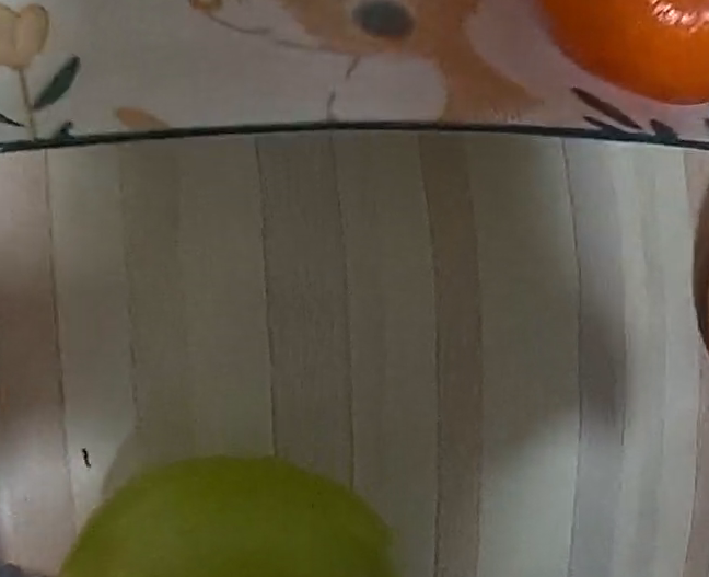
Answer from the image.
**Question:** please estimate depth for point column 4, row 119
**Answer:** About 10.4 centimeters.

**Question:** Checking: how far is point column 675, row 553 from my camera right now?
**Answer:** About 16.8 centimeters.

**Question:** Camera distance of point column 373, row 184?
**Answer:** About 14.6 centimeters.

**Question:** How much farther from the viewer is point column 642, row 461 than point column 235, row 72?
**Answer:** About 3.7 centimeters.

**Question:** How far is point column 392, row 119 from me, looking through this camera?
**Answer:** About 11.8 centimeters.

